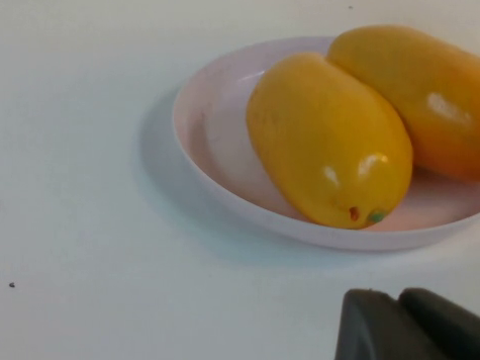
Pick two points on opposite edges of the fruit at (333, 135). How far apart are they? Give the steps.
True size ~ 6.1 cm
Endpoints: (280, 189), (377, 93)
Size in the image = sqrt((377 - 280)**2 + (189 - 93)**2) = 136 px
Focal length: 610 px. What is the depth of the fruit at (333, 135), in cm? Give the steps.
Distance from the camera = focal length * true size / size in the image = 610 * 6.1 / 136 = 27.4 cm
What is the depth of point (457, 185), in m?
0.299
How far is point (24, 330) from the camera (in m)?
0.257
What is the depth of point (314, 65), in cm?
30.2
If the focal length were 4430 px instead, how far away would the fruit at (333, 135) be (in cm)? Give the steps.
Distance from the camera = focal length * true size / size in the image = 4430 * 6.1 / 136 = 198.7 cm
